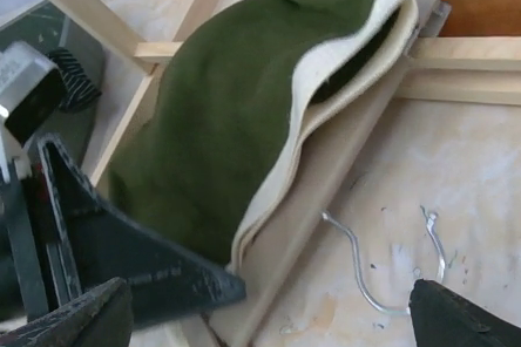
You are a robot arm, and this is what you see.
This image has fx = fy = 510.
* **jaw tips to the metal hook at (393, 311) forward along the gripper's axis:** 0.057 meters.
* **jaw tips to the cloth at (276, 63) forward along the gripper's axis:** 0.165 meters.
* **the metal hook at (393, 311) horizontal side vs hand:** Right.
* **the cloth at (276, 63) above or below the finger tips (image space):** Above.
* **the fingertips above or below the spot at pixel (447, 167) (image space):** Below.
